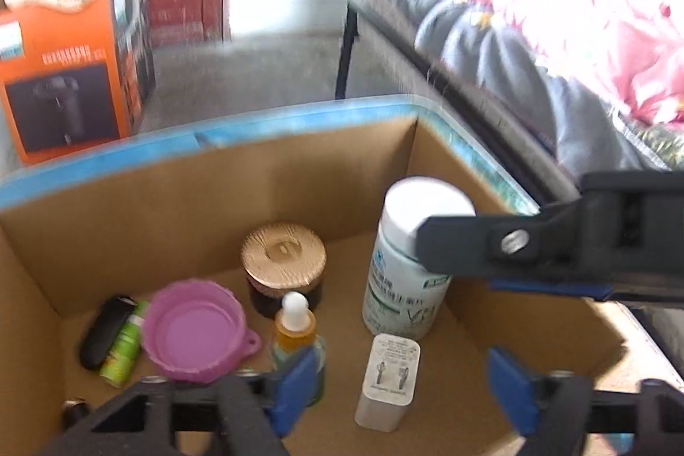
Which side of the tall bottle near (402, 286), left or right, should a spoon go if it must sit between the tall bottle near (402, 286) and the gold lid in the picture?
Left
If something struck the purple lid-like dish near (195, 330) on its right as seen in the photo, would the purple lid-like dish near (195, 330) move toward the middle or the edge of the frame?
The edge
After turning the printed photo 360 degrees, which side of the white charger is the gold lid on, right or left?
Left
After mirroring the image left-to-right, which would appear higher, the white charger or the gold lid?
The gold lid
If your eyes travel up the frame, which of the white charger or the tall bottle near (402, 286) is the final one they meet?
The tall bottle
